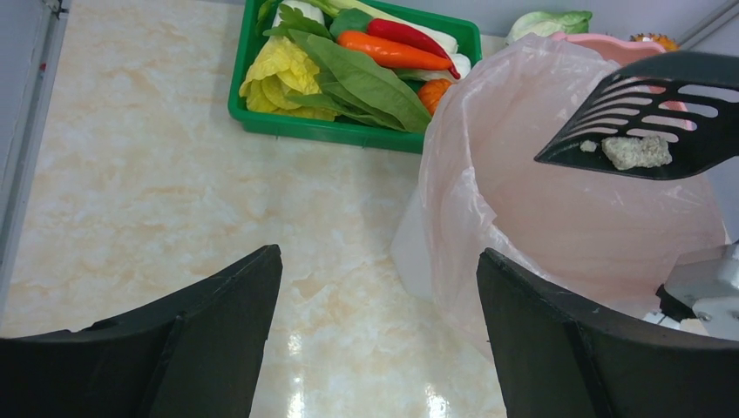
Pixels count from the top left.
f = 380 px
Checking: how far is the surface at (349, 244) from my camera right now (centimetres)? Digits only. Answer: 51.2
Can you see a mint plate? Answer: Nope
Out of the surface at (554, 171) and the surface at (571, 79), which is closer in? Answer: surface at (571, 79)
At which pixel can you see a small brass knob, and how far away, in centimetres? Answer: Not in the image
